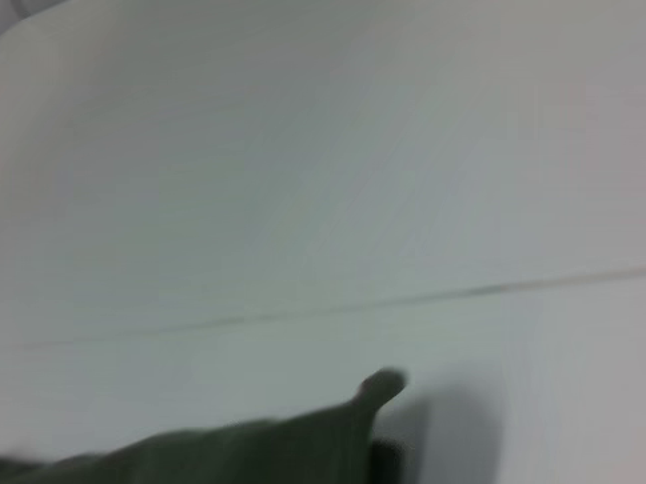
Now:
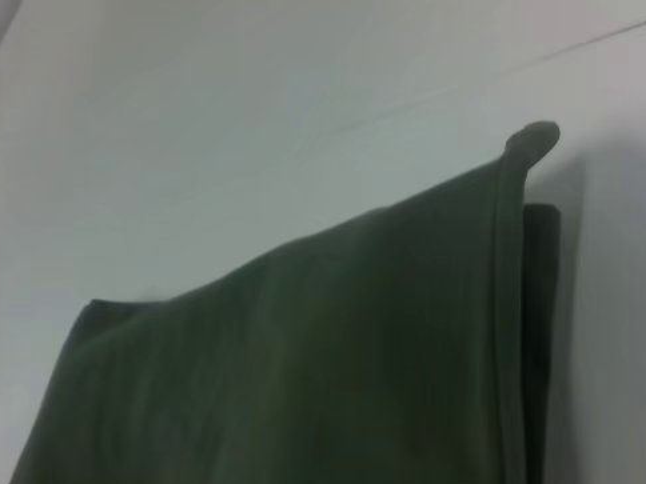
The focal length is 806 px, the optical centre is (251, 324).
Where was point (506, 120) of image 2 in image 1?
[369, 346]
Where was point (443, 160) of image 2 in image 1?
[311, 372]
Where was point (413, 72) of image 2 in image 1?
[294, 279]
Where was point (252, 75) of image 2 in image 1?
[151, 245]
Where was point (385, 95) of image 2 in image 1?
[268, 295]
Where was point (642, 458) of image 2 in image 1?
out of view
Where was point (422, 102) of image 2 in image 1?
[299, 310]
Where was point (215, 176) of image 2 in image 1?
[101, 339]
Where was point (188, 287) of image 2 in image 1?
[57, 451]
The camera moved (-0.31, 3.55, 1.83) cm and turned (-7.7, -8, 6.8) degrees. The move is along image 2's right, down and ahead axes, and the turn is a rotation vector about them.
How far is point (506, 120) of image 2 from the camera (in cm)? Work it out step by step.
Match in image 1: (369, 346)
Lens distortion: small
Corrected for the turn = (369, 346) rotated by (7.7, 8, -6.8) degrees = (484, 215)
Disparity in y = 215 − 120 = 95 px
Pixels from centre = 215 − 324 = -109 px
Depth = (focal length × move down − pixels from centre × move ahead) ÷ disparity = (806 × 3.55 − (-109) × 1.83) ÷ 95 = (2861.3 − (-199.47)) ÷ 95 = 3060.77 ÷ 95 = 32.2 cm
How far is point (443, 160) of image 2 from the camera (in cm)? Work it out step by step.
Match in image 1: (311, 372)
Lens distortion: small
Corrected for the turn = (311, 372) rotated by (7.7, 8, -6.8) degrees = (425, 249)
Disparity in y = 249 − 160 = 89 px
Pixels from centre = 249 − 324 = -75 px
Depth = (focal length × move down − pixels from centre × move ahead) ÷ disparity = (806 × 3.55 − (-75) × 1.83) ÷ 89 = (2861.3 − (-137.25)) ÷ 89 = 2998.55 ÷ 89 = 33.7 cm
